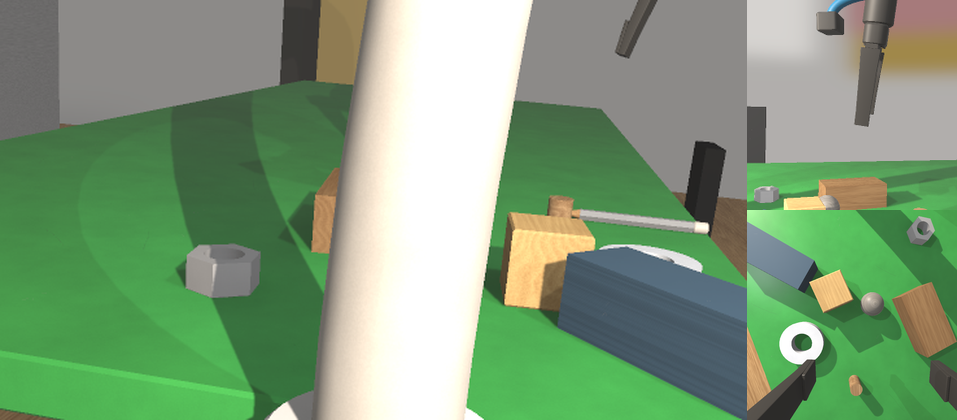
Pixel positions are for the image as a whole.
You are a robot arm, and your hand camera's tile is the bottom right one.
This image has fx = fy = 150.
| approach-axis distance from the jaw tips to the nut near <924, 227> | 7.6in. |
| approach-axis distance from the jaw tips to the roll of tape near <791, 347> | 4.8in. |
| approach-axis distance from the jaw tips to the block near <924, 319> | 5.4in. |
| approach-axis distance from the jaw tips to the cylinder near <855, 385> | 4.4in. |
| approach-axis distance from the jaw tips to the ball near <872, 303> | 5.1in. |
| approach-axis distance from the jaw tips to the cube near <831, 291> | 4.4in. |
